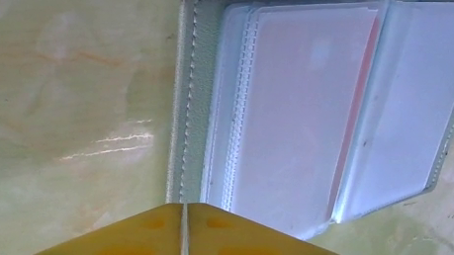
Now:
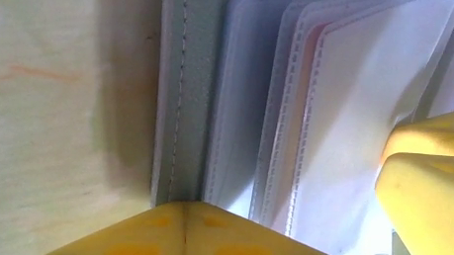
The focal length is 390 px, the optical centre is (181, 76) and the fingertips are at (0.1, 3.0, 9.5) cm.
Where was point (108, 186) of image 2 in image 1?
[136, 147]
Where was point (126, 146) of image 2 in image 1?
[150, 117]
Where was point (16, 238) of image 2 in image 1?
[69, 180]
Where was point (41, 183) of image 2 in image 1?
[89, 139]
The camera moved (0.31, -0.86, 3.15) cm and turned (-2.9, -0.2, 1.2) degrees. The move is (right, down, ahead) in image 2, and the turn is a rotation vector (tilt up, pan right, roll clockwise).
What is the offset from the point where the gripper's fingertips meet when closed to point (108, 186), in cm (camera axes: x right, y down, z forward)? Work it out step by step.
In image 1: (136, 147)
Lens distortion: small
Corrected for the turn = (136, 147) rotated by (2.9, 0.2, -1.2) degrees = (139, 128)
Disparity in y = 128 - 186 = -58 px
Pixels from centre = 128 - 76 = 52 px
Depth = (focal length * move down - pixels from centre * move ahead) / disparity = (390 * (-0.86) - 52 * 3.15) / (-58) = (-335.4 - 163.8) / (-58) = -499.2 / (-58) = 8.6 cm
Right of the camera = (x - centre x) * depth / focal length = (108 - 181) * 8.6 / 390 = -1.6 cm
Down from the camera = (y - centre y) * depth / focal length = (186 - 76) * 8.6 / 390 = 2.4 cm
Offset = (right, down, depth) - fingertips = (-1.6, 2.4, 8.6) - (0.1, 3.0, 9.5) = (-1.7, -0.6, -0.9) cm
Is that point where the fingertips would close? yes
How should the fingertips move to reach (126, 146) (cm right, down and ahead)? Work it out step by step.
In image 1: (150, 117)
Lens distortion: small
Corrected for the turn = (150, 117) rotated by (2.9, 0.2, -1.2) degrees = (152, 98)
Disparity in y = 98 - 146 = -48 px
Pixels from centre = 98 - 76 = 22 px
Depth = (focal length * move down - pixels from centre * move ahead) / disparity = (390 * (-0.86) - 22 * 3.15) / (-48) = (-335.4 - 69.3) / (-48) = -404.7 / (-48) = 8.4 cm
Right of the camera = (x - centre x) * depth / focal length = (126 - 181) * 8.4 / 390 = -1.2 cm
Down from the camera = (y - centre y) * depth / focal length = (146 - 76) * 8.4 / 390 = 1.5 cm
Offset = (right, down, depth) - fingertips = (-1.2, 1.5, 8.4) - (0.1, 3.0, 9.5) = (-1.3, -1.5, -1.1) cm
Is that point where the fingertips would close? no
